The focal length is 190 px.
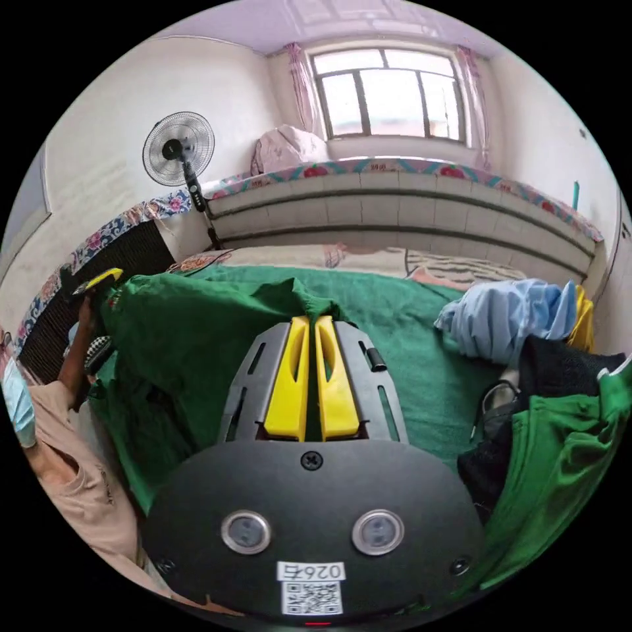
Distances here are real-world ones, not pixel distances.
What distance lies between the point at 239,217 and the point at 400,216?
51.57 inches

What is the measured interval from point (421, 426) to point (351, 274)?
1.611 feet

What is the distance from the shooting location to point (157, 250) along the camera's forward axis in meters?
1.032

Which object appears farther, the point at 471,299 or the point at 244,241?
the point at 244,241

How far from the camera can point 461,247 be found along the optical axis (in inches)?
40.55

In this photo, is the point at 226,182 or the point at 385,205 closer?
the point at 385,205

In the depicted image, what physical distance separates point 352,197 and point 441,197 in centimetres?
59.0

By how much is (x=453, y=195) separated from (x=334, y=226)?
861mm

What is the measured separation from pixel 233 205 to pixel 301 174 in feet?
2.250

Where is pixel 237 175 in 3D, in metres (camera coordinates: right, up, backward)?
(-0.995, 1.799, -1.742)

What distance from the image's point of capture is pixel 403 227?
3.616ft

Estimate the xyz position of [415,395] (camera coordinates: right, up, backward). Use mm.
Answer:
(190, -146, -319)

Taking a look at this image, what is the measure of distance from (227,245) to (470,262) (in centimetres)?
194.6

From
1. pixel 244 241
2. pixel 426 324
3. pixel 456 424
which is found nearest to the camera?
pixel 456 424

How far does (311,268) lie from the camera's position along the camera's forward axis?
2.266ft

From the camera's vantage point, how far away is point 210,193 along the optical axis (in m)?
1.261

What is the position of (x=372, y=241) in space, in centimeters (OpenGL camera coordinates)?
(39.2, 57.9, -124.7)

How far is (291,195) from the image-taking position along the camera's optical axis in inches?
45.92

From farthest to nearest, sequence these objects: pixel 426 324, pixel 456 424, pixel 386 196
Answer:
1. pixel 386 196
2. pixel 426 324
3. pixel 456 424

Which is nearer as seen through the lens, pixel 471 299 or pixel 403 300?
pixel 471 299

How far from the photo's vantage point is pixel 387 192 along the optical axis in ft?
3.184

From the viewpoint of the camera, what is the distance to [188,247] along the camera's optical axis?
4.376ft

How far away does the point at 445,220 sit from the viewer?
0.957 meters
